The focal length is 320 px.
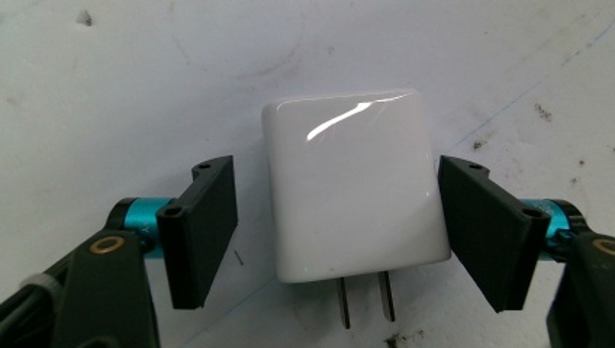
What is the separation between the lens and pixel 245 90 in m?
0.112

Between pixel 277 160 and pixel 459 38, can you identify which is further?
pixel 459 38

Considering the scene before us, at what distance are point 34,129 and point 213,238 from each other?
78 mm

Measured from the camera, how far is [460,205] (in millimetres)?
79

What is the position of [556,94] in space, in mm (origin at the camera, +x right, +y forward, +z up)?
(98, 123, 31)

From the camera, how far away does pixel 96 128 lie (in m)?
0.105

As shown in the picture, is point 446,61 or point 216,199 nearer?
point 216,199

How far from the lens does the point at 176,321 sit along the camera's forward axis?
9.6 centimetres

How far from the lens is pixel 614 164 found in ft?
0.393

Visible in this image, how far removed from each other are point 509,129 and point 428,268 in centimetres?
6.2

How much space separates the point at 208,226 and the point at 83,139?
0.210 ft

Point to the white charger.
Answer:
(351, 186)

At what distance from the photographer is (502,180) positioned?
115mm

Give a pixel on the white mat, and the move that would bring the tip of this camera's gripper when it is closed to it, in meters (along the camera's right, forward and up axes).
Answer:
[109, 87], offset (-0.078, -0.006, 0.037)

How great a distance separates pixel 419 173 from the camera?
80mm

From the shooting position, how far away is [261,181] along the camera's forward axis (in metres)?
0.106

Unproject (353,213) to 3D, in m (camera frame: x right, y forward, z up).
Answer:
(0.012, 0.082, -0.010)

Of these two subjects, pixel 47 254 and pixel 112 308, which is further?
pixel 47 254
